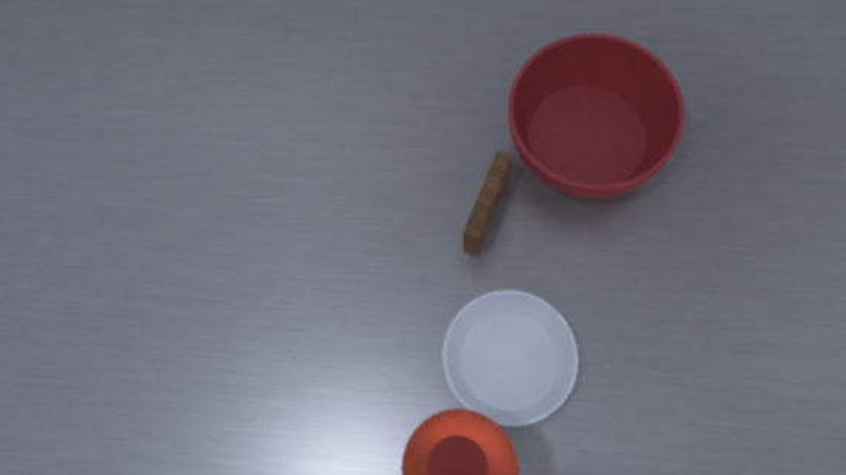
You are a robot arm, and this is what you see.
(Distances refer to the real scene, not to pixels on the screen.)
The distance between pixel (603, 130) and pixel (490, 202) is 5.0 inches.
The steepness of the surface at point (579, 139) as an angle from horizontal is 0 deg.
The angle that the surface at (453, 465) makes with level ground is 0 deg.
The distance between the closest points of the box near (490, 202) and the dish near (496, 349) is 1.3 inches.
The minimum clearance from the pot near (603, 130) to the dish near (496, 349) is 3.1 inches.
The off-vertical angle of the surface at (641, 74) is 13 deg.
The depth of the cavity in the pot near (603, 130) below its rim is 2.0 inches.
